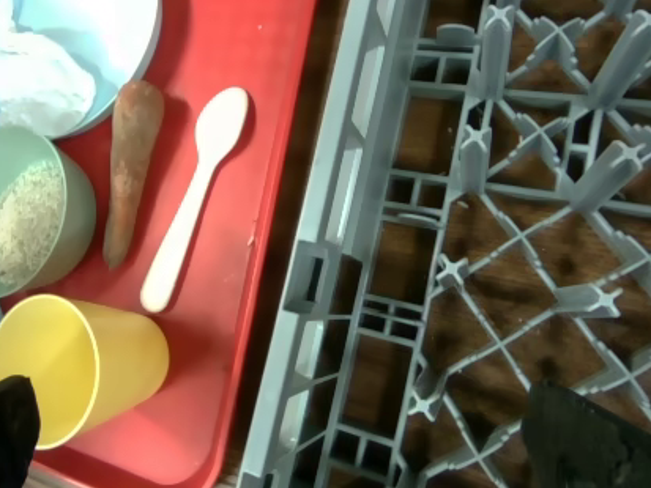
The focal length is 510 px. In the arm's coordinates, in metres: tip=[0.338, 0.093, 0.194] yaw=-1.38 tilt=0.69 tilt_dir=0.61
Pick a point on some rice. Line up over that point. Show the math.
Rice: pixel (24, 218)
Going straight down, the gripper lands at: (396, 346)
Gap right in the picture ≈ -0.263 m
Gap up in the picture ≈ 0.084 m
Picture right, in the arm's axes = (cos(yaw), sin(yaw)) = (cos(-1.38), sin(-1.38)) = (0.190, -0.982)
Picture up, in the arm's axes = (-sin(yaw), cos(yaw)) = (0.982, 0.190)
Move = gap right × picture right + gap up × picture up = -0.263 × (0.190, -0.982) + 0.084 × (0.982, 0.190) = (0.033, 0.274) m
Target = tip + move = (0.338, 0.093) + (0.033, 0.274) = (0.371, 0.367) m
Length of the move = √(0.033² + 0.274²) = 0.276 m
Lined up already (within 0.02 m)? 0.276 ≥ 0.02, so no
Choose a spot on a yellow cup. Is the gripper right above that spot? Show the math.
Yellow cup: pixel (66, 329)
Going straight down, the gripper lands at: (396, 346)
Gap right in the picture ≈ -0.182 m
Gap up in the picture ≈ 0.007 m
Picture right, in the arm's axes = (cos(yaw), sin(yaw)) = (cos(-1.38), sin(-1.38)) = (0.190, -0.982)
Picture up, in the arm's axes = (-sin(yaw), cos(yaw)) = (0.982, 0.190)
Move = gap right × picture right + gap up × picture up = -0.182 × (0.190, -0.982) + 0.007 × (0.982, 0.190) = (-0.028, 0.180) m
Target = tip + move = (0.338, 0.093) + (-0.028, 0.180) = (0.310, 0.273) m
Length of the move = √((-0.028)² + 0.180²) = 0.182 m
Lined up (within 0.02 m)? 0.182 ≥ 0.02, so no
